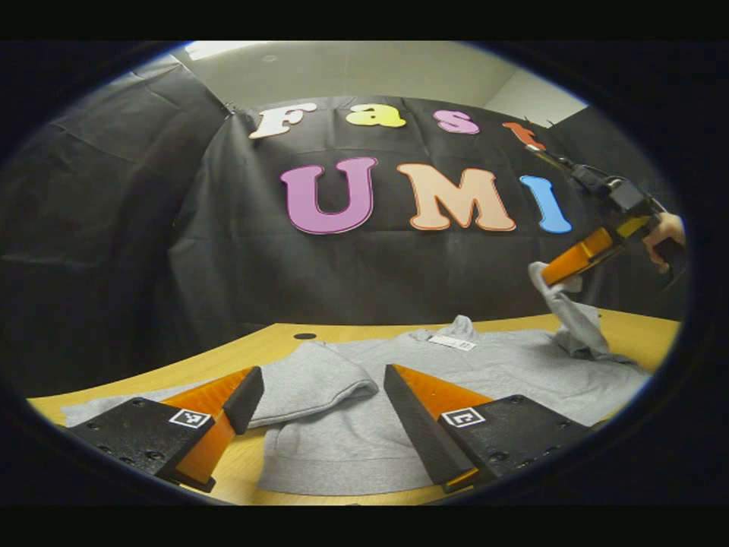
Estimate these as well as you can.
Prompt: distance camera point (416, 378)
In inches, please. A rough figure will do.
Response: 5 inches.

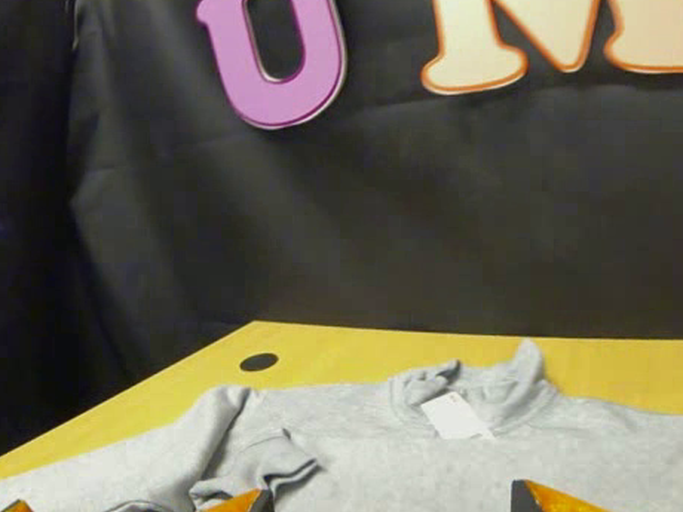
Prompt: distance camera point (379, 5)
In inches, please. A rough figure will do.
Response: 22 inches.

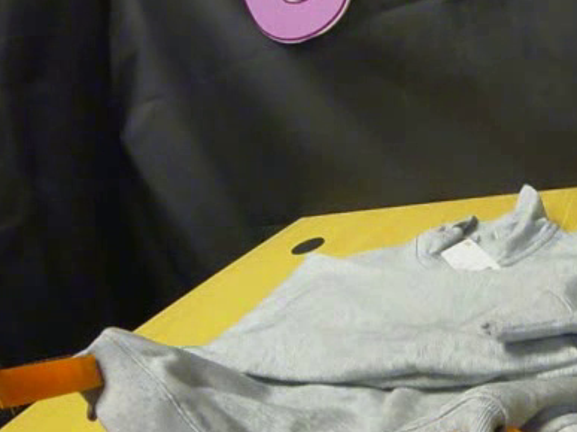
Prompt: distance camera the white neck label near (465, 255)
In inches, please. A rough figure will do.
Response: 19 inches.

